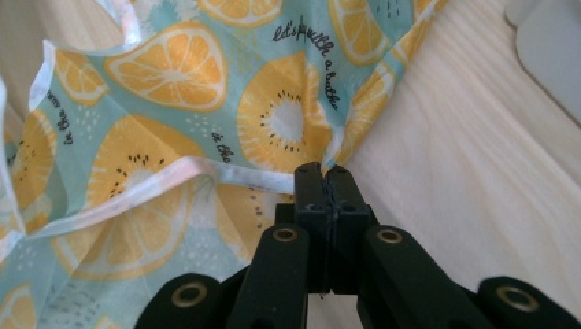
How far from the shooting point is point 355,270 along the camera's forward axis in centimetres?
7.6

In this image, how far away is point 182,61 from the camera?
12.4 cm

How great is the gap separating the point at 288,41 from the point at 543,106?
0.115 m

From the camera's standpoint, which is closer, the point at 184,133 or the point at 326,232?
the point at 326,232

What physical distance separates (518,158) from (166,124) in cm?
14.4

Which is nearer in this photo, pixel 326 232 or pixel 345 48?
pixel 326 232

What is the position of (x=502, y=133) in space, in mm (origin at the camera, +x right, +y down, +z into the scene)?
(91, -13, 127)

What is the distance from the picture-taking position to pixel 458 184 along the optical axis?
0.122 m

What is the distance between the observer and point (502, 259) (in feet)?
0.372

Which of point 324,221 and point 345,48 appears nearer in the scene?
point 324,221

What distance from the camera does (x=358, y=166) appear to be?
0.125 metres

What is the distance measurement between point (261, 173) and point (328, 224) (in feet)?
0.119

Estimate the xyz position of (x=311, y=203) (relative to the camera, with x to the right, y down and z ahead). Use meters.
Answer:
(0.006, 0.010, 0.077)

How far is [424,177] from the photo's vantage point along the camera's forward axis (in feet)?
0.406

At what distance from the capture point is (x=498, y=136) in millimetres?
127

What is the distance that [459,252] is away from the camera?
0.115 meters

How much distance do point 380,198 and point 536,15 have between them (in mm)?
118

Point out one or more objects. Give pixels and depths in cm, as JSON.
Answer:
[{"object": "cloth", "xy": [274, 117], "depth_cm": 11.0}]
